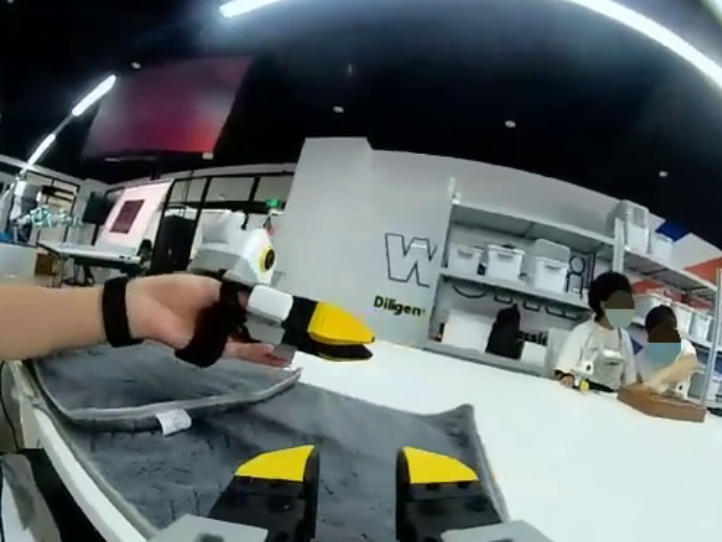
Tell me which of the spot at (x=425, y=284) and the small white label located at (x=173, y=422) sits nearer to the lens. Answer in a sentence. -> The nearer one is the small white label located at (x=173, y=422).
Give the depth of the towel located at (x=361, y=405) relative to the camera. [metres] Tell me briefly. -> 0.38 meters, roughly.
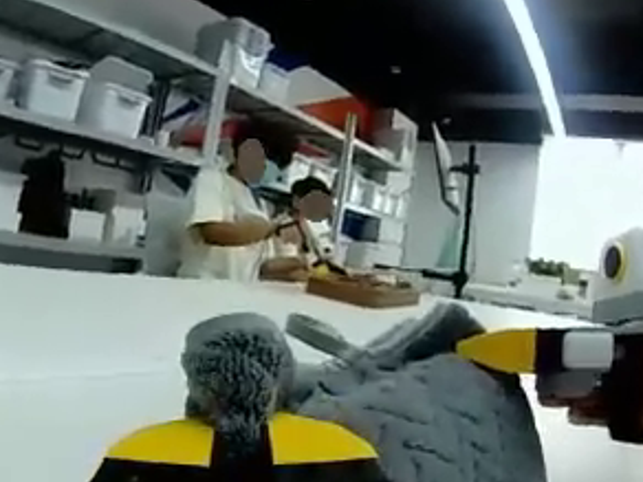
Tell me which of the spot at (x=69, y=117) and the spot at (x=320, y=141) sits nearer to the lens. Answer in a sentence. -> The nearer one is the spot at (x=69, y=117).
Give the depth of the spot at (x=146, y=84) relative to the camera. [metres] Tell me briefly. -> 2.21 meters, roughly.
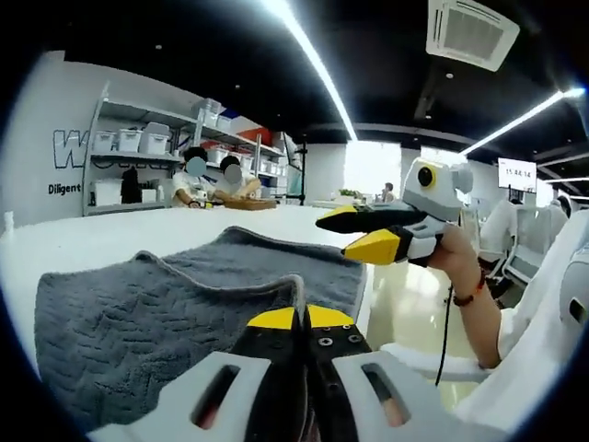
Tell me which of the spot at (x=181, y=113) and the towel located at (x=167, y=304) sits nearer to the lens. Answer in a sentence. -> The nearer one is the towel located at (x=167, y=304).
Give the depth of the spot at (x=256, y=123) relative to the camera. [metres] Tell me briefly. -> 4.30 meters, roughly.
